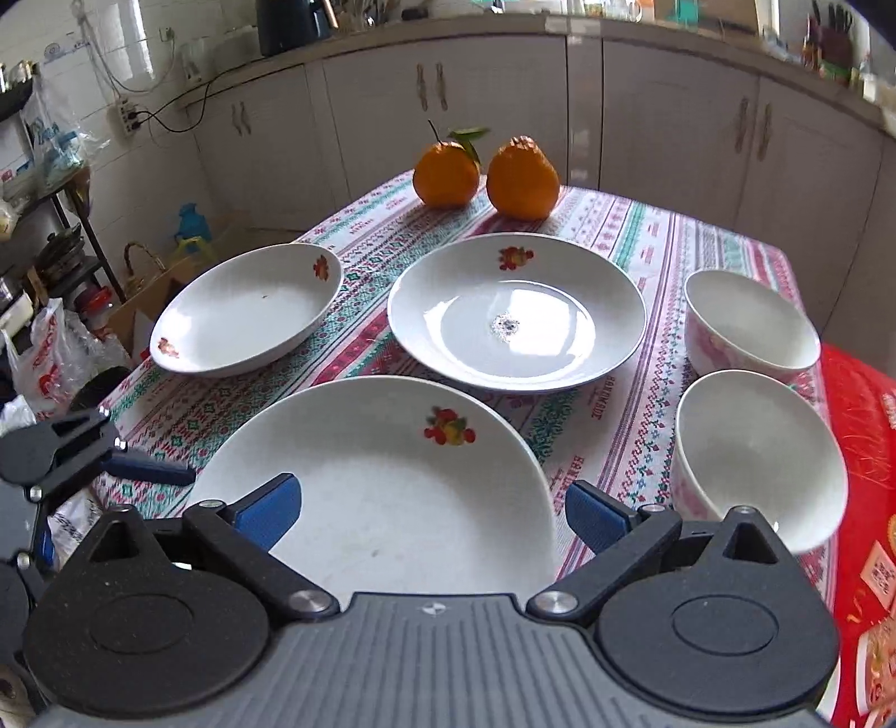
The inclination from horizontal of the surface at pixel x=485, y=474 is 41°.
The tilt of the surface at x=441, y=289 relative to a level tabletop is 41°.
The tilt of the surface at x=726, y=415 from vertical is 32°.
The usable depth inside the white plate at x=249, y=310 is 3cm.
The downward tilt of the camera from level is 44°.
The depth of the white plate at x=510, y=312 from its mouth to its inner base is 3cm.
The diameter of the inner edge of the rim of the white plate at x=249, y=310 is 17cm.
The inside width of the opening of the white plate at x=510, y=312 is 17cm.
